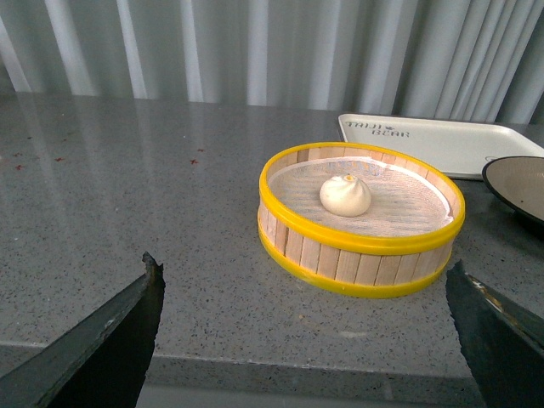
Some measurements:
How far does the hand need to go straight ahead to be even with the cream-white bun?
approximately 24.9 centimetres
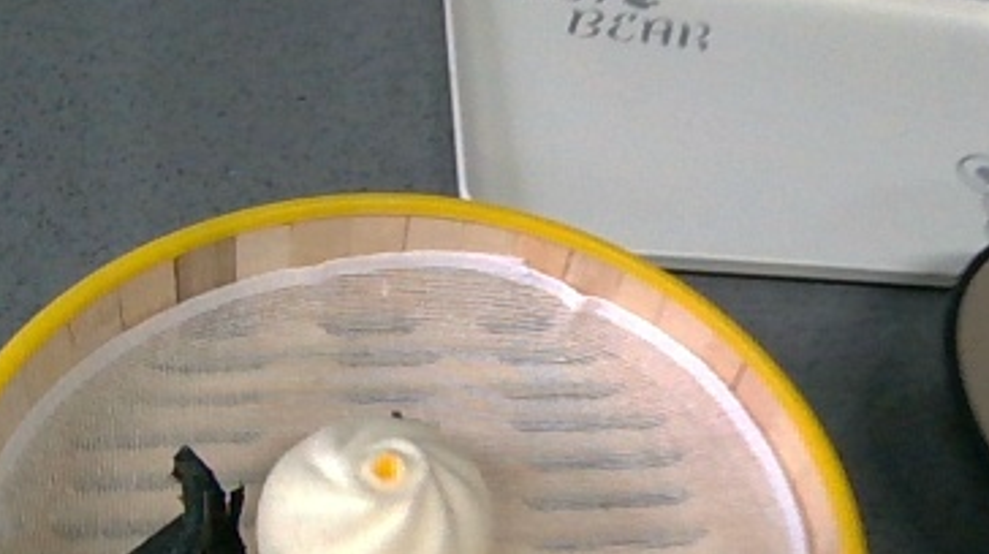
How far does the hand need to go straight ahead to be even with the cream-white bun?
approximately 11.6 centimetres
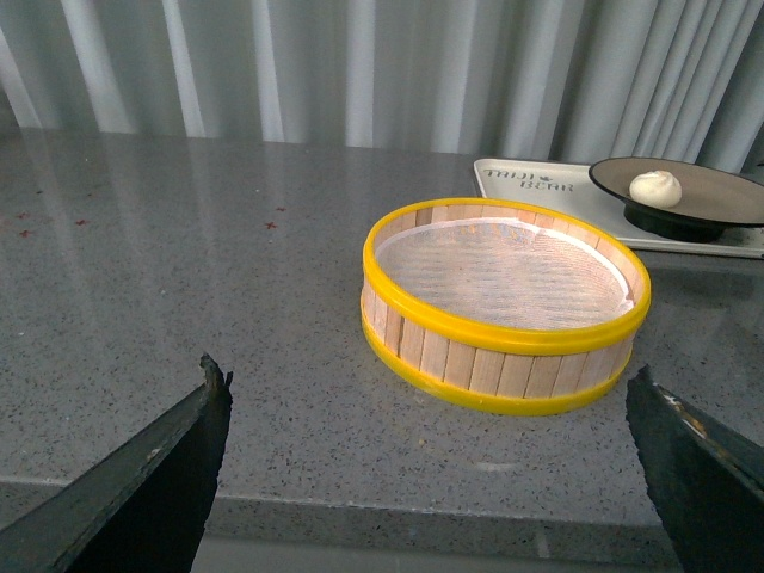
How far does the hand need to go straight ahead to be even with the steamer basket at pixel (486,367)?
approximately 15.7 centimetres
